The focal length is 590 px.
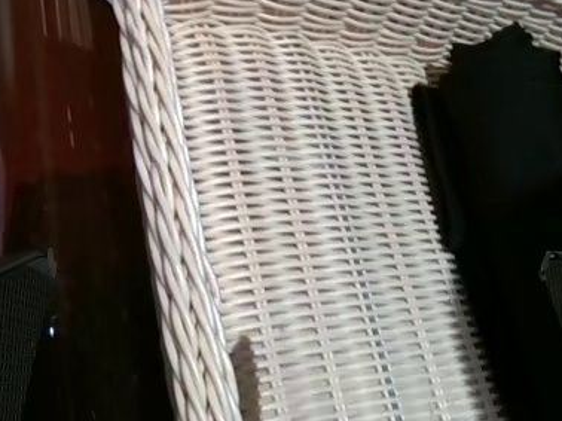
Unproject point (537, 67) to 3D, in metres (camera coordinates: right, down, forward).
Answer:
(0.126, -0.070, 0.298)

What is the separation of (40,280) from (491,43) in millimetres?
282

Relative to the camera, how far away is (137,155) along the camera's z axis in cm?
17.0

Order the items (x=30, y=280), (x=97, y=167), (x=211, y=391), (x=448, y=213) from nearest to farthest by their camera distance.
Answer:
(x=30, y=280) < (x=211, y=391) < (x=97, y=167) < (x=448, y=213)

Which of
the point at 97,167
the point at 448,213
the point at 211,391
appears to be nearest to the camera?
the point at 211,391

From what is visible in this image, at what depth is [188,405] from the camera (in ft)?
0.488

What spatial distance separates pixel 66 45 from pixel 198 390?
0.151 metres

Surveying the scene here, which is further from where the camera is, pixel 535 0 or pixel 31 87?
pixel 535 0

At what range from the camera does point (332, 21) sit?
0.993 ft

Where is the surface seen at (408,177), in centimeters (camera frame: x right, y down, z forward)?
(6.4, -1.6, 30.3)

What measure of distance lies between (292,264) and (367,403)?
64mm

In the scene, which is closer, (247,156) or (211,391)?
(211,391)

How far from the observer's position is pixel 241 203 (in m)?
0.245

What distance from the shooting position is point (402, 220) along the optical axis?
0.289 m

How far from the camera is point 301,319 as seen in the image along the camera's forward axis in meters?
0.239

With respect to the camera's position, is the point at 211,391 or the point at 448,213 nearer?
the point at 211,391

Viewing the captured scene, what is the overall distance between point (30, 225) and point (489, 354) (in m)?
0.212

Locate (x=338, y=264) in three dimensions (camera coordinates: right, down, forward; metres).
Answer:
(0.025, 0.024, 0.259)

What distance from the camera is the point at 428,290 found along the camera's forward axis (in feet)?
0.922

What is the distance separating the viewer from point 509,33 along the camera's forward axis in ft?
1.060

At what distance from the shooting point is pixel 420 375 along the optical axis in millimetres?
258

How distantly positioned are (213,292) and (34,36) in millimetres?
132

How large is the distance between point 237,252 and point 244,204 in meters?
0.022
